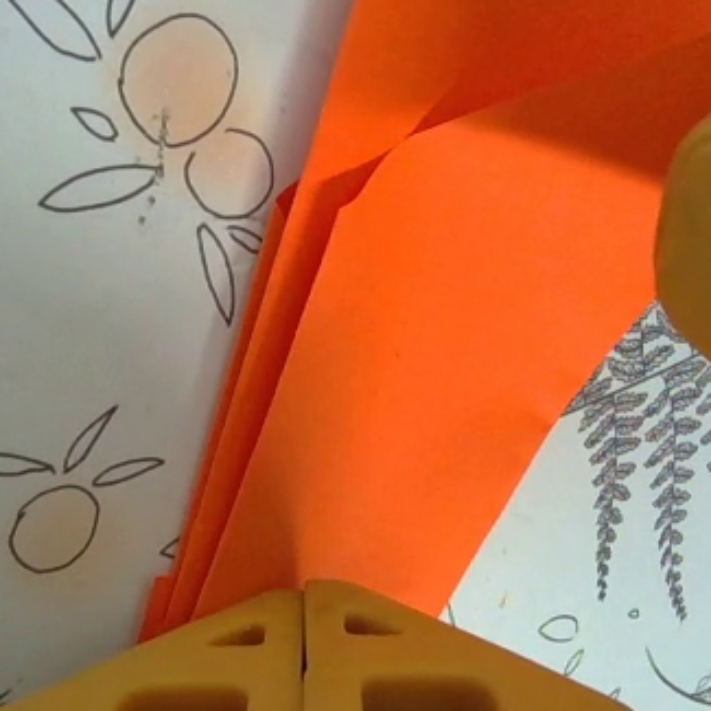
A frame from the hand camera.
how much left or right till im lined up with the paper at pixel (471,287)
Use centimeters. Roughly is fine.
From here, 2 cm right.
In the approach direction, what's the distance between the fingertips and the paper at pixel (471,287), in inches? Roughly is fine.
Close to 1 in.
